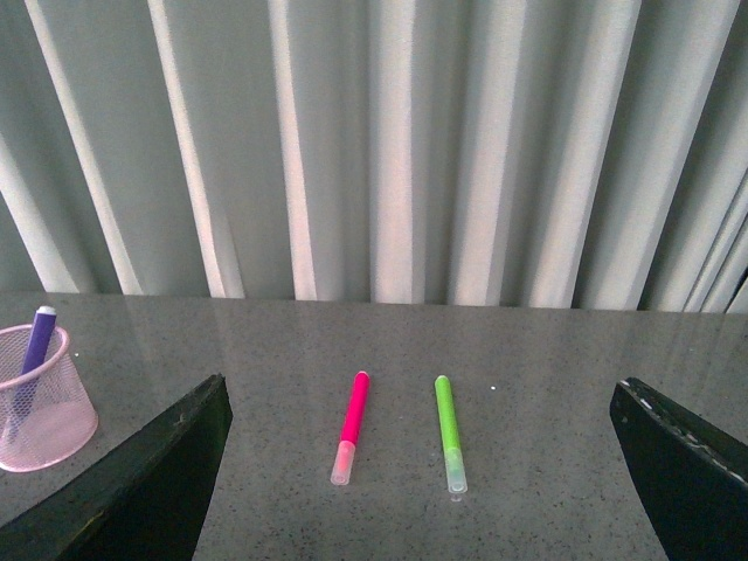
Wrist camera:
The pink pen located at [351, 424] lies ahead of the gripper tips, along the gripper axis, by 24 cm.
The Euclidean distance from the gripper fingertips to the cup located at [42, 400] is 41 cm.
The TCP must translate sideways to align with the pink pen located at [351, 424], by 3 cm left.
